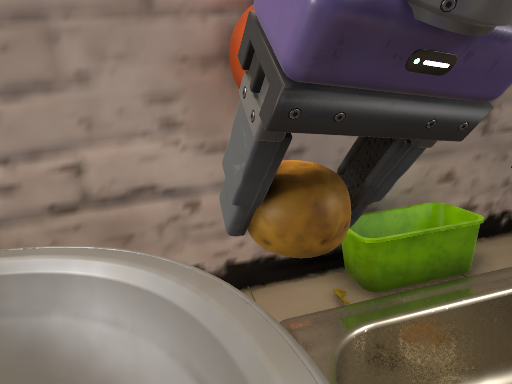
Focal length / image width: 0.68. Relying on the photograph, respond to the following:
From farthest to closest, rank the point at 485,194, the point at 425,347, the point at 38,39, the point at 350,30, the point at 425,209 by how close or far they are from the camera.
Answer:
the point at 485,194 > the point at 425,209 > the point at 425,347 > the point at 38,39 > the point at 350,30

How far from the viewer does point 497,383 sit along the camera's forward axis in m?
0.466

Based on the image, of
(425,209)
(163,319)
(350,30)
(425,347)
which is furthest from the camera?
(425,209)

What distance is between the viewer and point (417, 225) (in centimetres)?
56.7

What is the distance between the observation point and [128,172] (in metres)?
0.458

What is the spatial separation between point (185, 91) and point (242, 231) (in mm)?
314

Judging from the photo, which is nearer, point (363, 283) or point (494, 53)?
point (494, 53)

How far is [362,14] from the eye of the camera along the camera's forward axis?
9.5cm

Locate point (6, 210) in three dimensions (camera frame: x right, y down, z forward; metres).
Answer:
(-0.312, 0.023, 0.438)

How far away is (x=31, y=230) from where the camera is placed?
450 mm

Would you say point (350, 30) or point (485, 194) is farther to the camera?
point (485, 194)

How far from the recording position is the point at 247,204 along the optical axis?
17.1cm

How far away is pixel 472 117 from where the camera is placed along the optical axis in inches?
5.64

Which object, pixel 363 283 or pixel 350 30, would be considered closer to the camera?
pixel 350 30

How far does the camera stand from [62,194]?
44.9 cm

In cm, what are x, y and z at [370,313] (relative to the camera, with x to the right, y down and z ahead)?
(14.3, 15.2, 43.9)

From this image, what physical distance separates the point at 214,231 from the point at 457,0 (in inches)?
17.37

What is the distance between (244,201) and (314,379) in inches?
3.17

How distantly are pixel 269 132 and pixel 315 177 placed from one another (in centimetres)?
5.2

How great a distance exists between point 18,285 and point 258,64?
25.0 cm

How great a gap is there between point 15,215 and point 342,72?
47.5 centimetres

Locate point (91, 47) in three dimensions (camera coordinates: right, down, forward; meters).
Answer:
(-0.197, -0.173, 0.420)

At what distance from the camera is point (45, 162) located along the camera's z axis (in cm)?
43.9
